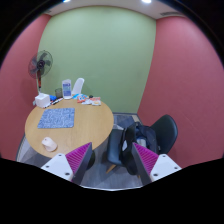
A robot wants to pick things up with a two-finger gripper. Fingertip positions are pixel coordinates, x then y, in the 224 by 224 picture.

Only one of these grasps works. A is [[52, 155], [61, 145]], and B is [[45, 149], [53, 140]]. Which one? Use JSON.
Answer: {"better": "B", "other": "misses"}

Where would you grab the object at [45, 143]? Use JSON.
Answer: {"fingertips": [[45, 149], [53, 140]]}

